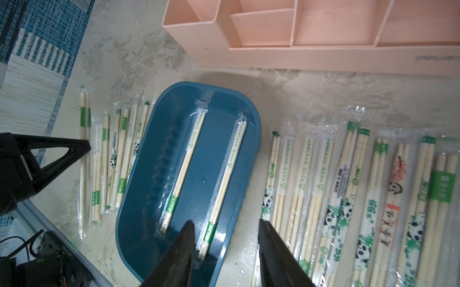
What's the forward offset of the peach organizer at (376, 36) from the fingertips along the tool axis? About 12.6 centimetres
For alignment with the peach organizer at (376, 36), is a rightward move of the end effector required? Yes
